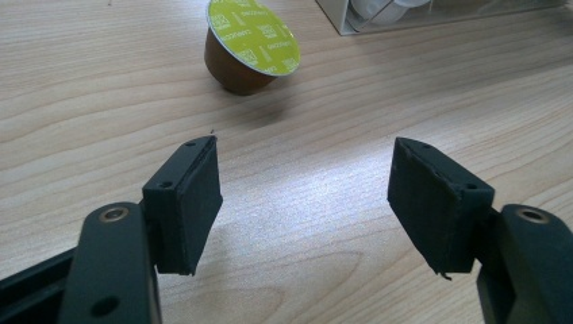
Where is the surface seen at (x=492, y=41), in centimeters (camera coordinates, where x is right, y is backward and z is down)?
(17.0, -24.0, -10.0)

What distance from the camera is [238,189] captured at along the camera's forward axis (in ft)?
0.47

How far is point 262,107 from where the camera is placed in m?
0.17

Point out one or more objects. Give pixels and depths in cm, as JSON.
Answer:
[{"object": "capsule", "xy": [249, 45], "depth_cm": 14.1}]

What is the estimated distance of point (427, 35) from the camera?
0.23 metres

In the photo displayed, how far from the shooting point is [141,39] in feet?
0.61

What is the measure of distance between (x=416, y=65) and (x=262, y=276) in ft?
0.59

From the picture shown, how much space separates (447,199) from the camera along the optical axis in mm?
75

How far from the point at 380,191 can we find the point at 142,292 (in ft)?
0.42

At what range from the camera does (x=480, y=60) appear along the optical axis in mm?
224

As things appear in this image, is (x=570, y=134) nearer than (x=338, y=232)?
No

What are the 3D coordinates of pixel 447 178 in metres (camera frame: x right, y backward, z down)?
(0.042, -0.077, 0.004)

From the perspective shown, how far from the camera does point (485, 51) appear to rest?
231 millimetres

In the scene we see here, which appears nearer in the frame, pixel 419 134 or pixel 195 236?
pixel 195 236

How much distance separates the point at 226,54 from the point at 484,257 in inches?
4.88

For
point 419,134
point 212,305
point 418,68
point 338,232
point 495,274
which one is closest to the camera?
point 495,274

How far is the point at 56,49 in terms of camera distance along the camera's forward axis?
6.76 inches

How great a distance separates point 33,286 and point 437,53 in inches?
10.04
